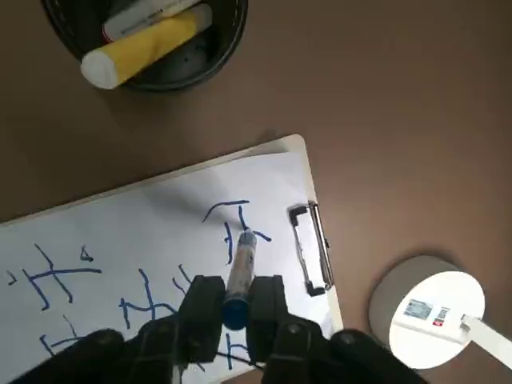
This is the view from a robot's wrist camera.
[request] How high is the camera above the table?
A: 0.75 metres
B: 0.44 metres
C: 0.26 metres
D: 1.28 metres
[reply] C
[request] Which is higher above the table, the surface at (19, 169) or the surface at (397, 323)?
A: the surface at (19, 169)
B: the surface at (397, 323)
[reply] B
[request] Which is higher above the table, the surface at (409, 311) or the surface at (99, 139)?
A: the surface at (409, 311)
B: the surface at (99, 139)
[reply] A
